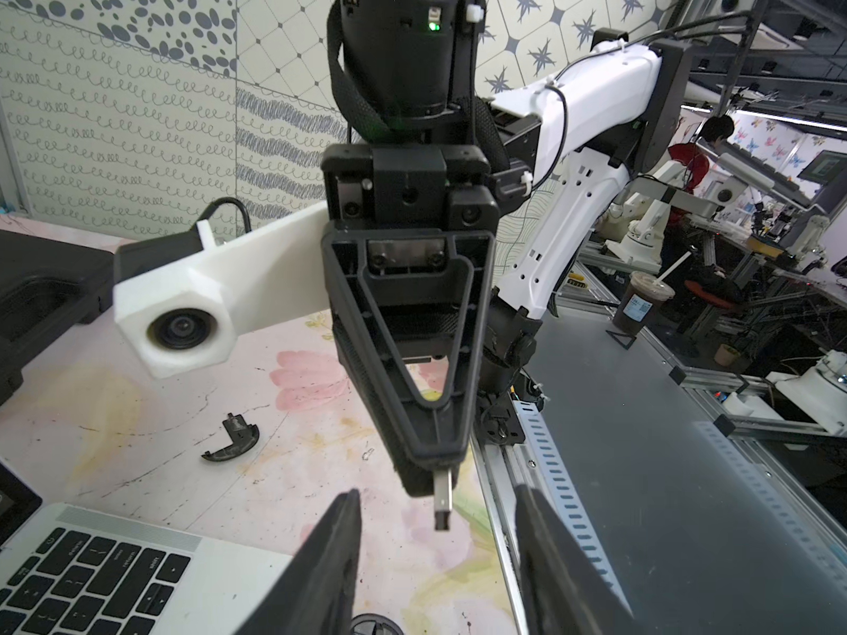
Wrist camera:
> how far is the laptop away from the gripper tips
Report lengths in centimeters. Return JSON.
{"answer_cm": 33.9}
